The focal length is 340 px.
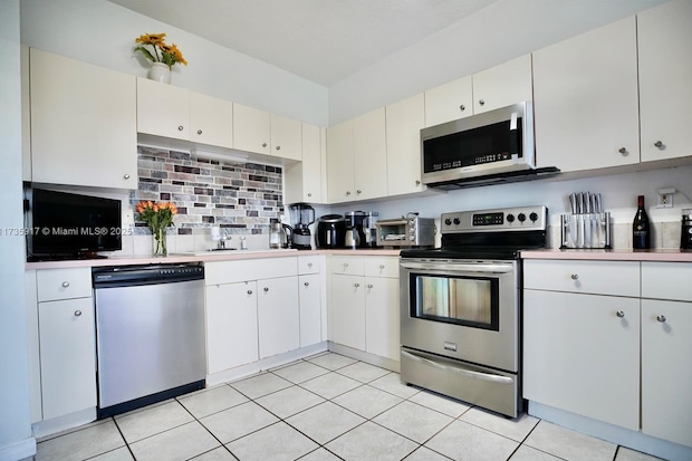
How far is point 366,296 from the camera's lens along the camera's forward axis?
2.85 meters

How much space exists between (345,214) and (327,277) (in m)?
0.65

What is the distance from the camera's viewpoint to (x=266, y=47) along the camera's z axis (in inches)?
126

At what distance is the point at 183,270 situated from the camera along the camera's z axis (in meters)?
2.33

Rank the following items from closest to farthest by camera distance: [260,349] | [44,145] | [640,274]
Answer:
[640,274], [44,145], [260,349]

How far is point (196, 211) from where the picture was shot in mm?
2971

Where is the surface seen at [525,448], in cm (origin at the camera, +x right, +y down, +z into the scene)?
(87, 106, 166)

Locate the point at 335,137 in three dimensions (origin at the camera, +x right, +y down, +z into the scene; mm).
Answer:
(-111, -956, 3528)

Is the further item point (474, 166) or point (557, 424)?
point (474, 166)

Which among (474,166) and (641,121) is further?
(474,166)

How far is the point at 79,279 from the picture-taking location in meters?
1.94

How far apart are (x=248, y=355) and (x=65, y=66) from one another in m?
2.28

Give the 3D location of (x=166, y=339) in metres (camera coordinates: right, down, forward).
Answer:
(-1.18, 0.72, 2.24)

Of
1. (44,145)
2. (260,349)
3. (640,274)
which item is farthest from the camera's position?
(260,349)

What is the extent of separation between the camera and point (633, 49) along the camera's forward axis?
183 centimetres

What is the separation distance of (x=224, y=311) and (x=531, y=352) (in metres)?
2.05

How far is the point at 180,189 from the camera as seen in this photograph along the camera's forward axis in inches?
114

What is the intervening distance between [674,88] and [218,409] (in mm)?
3083

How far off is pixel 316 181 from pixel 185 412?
2.28m

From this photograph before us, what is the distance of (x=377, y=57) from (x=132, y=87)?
222 centimetres

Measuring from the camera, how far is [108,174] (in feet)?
7.48

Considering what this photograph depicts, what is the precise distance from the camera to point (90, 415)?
6.49ft

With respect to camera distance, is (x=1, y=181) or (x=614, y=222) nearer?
(x=1, y=181)
